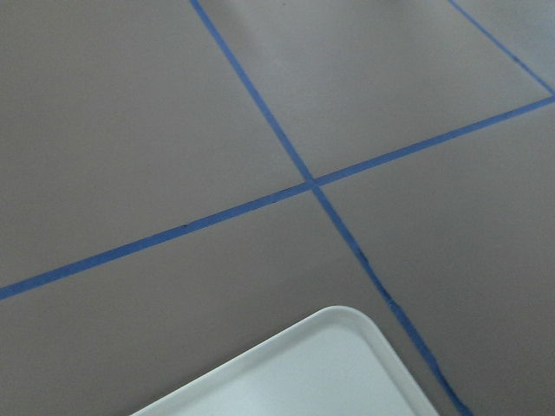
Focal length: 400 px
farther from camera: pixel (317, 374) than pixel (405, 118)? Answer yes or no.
no
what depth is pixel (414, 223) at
40.2 cm
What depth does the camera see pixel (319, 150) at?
43.3 cm
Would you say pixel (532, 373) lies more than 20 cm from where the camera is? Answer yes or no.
yes
